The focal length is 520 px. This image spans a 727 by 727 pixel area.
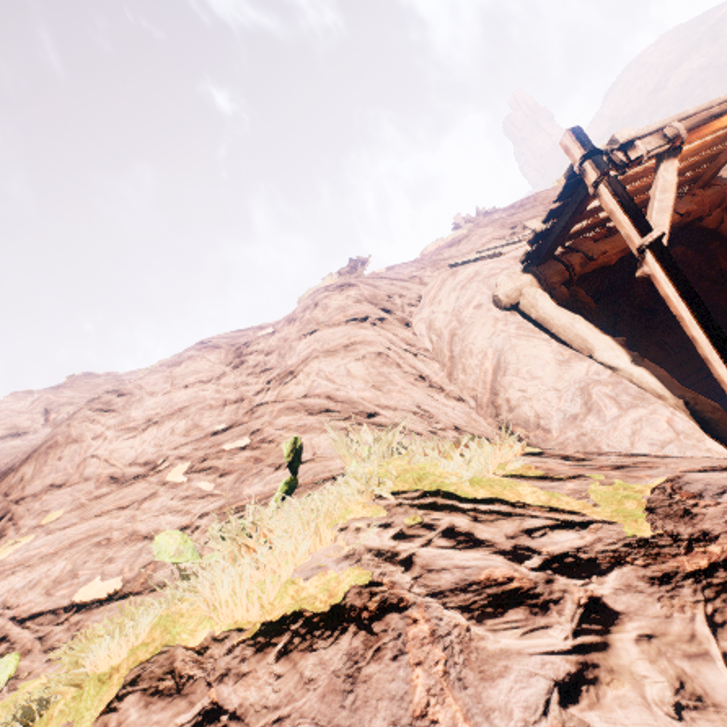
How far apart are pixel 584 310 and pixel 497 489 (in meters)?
7.09

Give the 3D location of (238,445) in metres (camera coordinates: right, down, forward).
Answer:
(-1.55, 1.06, 6.72)

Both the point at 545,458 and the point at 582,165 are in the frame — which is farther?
the point at 582,165

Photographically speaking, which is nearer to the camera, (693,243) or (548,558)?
(548,558)

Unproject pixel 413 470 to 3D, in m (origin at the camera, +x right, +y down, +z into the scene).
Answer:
(0.20, 0.42, 1.99)

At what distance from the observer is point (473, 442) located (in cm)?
244

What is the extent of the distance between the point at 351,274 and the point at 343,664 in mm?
12331

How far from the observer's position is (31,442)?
2953 centimetres

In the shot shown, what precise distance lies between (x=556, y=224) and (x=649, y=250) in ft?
6.57

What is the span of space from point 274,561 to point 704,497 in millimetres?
1336

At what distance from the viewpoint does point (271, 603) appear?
1535 mm

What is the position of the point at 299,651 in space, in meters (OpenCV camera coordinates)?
(-0.16, 0.74, 1.31)

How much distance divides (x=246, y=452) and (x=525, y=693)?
5.72 m

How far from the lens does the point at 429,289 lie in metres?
9.31

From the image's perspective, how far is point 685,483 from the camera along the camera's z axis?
5.33ft

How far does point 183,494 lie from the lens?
587 cm

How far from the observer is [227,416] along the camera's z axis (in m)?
8.22

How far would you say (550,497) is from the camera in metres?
1.66

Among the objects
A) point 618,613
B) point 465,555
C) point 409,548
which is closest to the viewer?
point 618,613

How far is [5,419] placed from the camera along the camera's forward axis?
1235 inches

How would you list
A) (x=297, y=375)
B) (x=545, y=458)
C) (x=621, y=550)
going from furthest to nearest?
(x=297, y=375) → (x=545, y=458) → (x=621, y=550)

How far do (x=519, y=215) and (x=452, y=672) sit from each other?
12656mm

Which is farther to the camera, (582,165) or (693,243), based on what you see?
(693,243)
